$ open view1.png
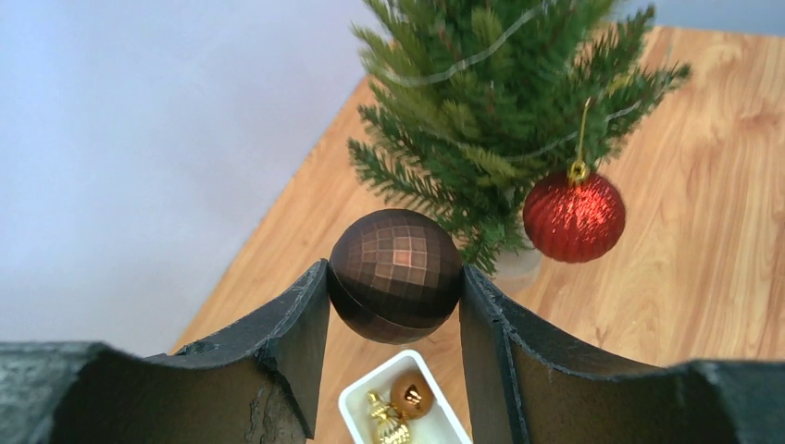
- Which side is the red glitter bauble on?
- Right
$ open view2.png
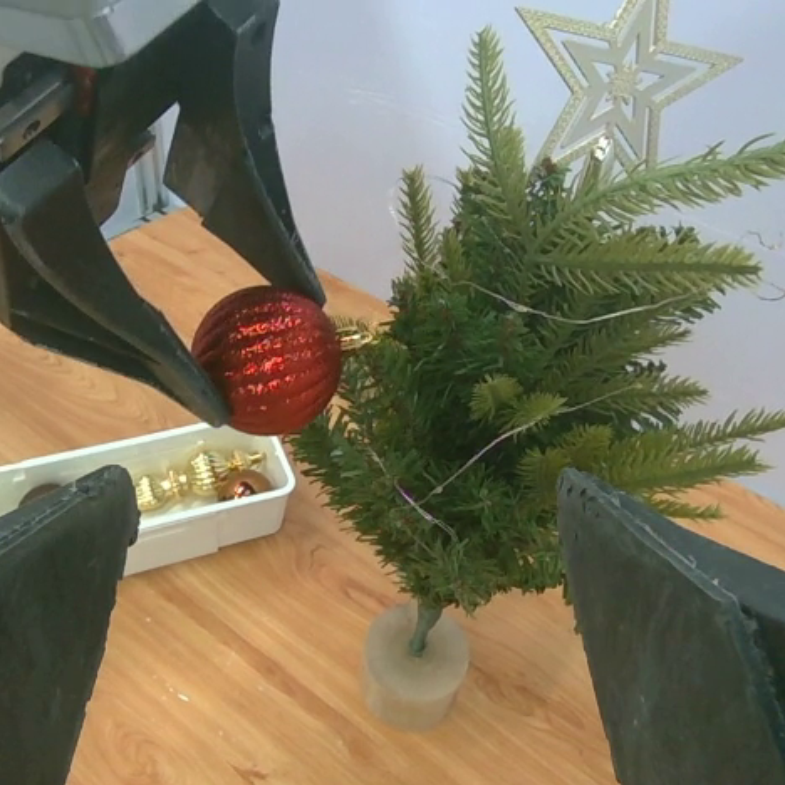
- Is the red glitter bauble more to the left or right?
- Left
